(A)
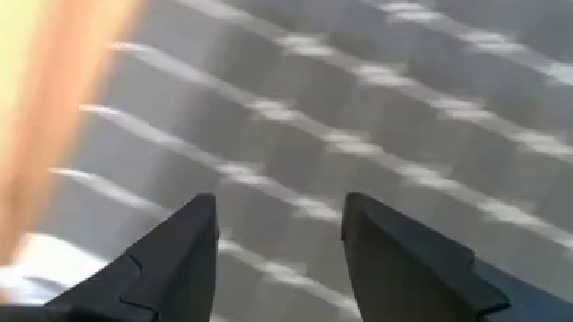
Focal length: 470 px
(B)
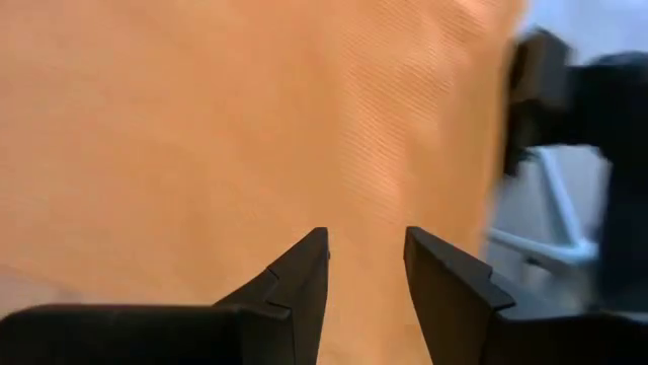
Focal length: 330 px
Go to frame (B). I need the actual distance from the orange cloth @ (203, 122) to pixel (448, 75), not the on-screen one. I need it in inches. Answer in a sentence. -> The distance is about 6.2 inches.
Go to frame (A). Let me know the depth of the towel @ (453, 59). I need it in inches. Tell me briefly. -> Roughly 8.2 inches from the viewpoint.
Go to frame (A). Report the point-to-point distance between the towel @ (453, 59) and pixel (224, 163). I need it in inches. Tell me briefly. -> 4.2 inches or so.
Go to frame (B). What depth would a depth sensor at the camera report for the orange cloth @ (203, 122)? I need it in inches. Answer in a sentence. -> I'd estimate 7.1 inches.
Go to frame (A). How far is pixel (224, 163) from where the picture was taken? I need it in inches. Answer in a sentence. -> It's about 8.2 inches away.
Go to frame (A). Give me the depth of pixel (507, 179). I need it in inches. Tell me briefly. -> 8.2 inches.
